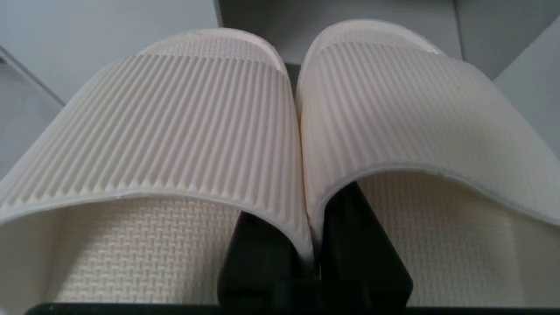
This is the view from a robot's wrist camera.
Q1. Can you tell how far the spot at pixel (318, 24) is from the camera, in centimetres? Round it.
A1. 38

